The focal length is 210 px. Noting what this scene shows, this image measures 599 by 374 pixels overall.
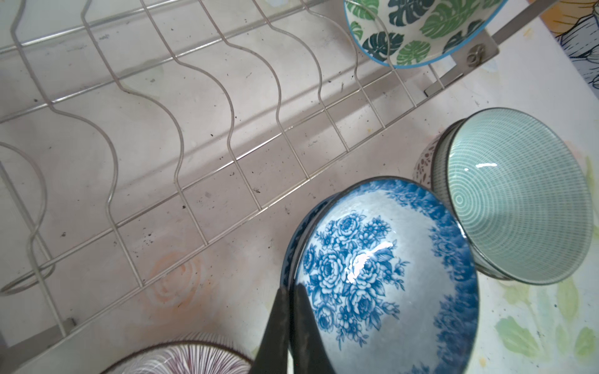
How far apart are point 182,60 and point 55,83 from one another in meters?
0.095

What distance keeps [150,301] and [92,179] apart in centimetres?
9.5

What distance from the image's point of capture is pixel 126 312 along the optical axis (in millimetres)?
146

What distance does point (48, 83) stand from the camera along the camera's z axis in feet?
0.531

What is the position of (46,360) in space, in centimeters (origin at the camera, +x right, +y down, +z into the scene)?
(-15.6, 10.8, 13.4)

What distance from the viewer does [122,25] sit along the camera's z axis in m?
0.181

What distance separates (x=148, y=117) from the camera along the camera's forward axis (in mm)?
172

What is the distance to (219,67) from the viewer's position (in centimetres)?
19.1

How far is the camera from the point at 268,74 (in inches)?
7.86

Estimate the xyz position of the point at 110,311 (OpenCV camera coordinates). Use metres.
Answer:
(-0.125, 0.085, 0.145)

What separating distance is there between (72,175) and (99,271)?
0.228 ft

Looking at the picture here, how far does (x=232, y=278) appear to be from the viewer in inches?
6.33

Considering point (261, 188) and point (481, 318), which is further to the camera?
point (481, 318)

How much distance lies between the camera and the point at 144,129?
0.170 metres

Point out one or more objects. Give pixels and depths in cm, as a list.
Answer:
- blue-and-white floral bowl [382,278]: 13.0 cm

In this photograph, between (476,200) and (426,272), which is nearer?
(426,272)

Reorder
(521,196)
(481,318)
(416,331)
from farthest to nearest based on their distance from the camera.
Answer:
(481,318), (521,196), (416,331)

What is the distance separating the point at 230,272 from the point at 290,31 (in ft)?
0.723
